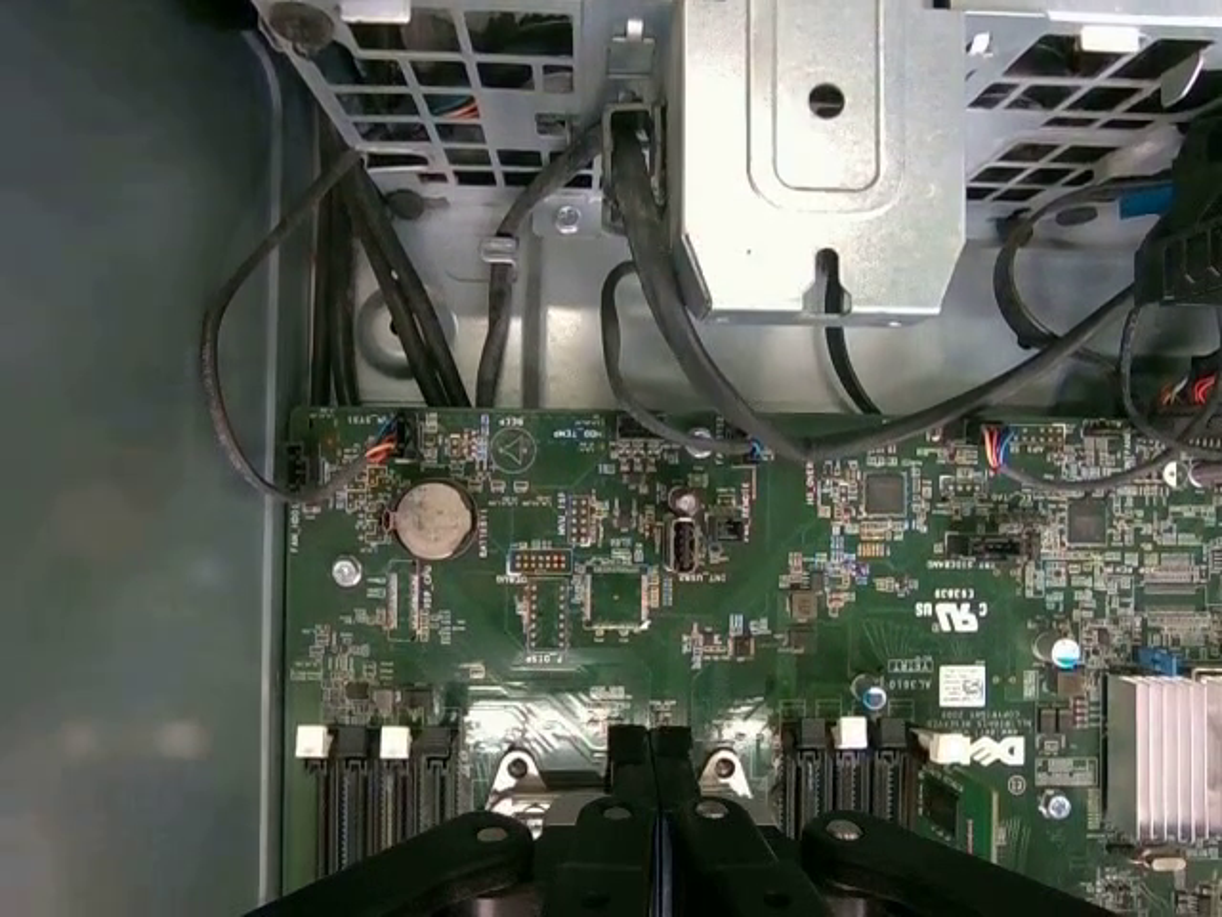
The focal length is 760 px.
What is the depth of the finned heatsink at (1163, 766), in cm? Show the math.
Physical size ≈ 4.5 cm
Opposite edges: (1163, 677), (1163, 843)
Size in the image = 843 - 677 = 166 px
Depth = focal length * physical size / size in the image = 760 * 4.5 / 166 = 20.6 cm
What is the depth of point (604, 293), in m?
0.21
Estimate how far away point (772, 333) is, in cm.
22.1
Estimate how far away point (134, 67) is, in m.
0.14
